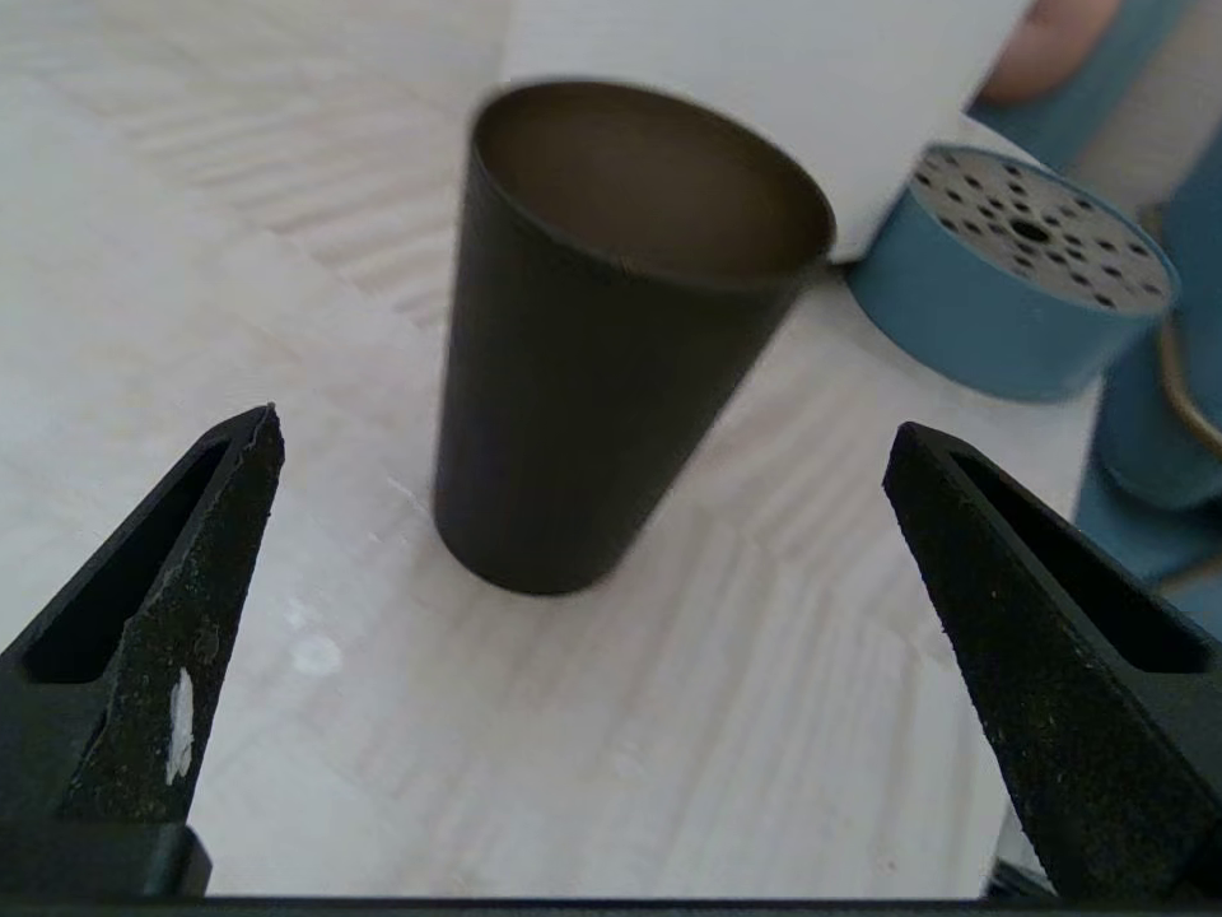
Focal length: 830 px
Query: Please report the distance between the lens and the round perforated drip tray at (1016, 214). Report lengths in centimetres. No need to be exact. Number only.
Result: 37
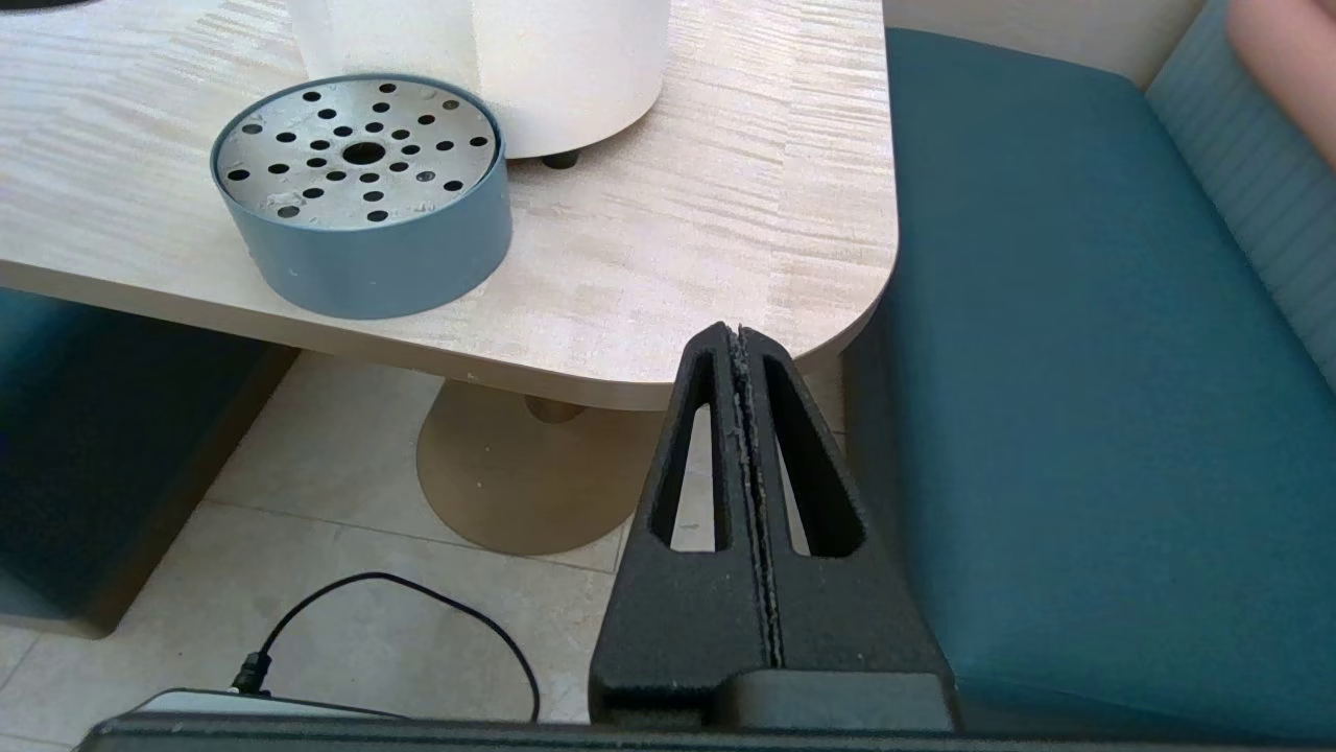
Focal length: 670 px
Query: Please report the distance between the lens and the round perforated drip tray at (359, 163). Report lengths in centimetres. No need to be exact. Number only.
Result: 30
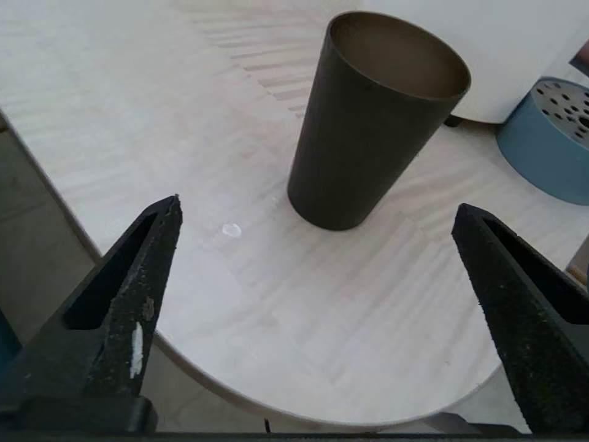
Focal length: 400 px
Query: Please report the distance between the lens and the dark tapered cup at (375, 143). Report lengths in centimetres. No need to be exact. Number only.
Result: 22
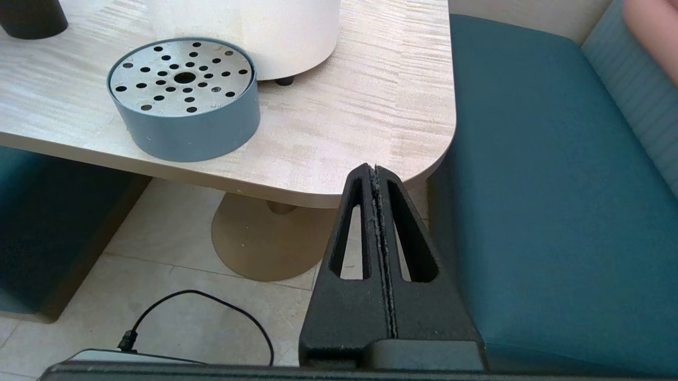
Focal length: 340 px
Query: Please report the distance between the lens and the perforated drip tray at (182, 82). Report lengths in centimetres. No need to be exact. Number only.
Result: 30
